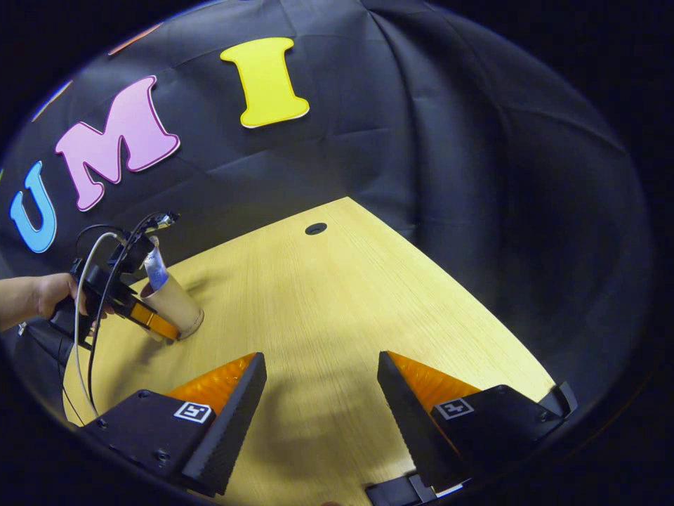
What is the distance between the camera and point (337, 370)? Measure in centimetres. A rough figure will do. Spell it out. Twenty-three centimetres.
From the camera, how far is the pale wooden desktop at (323, 315)? Measure in centimetres. A rough figure will do. Spell it out. Thirty-one centimetres.
Who's closer to the camera, point (169, 349) or point (504, 219)? Point (169, 349).
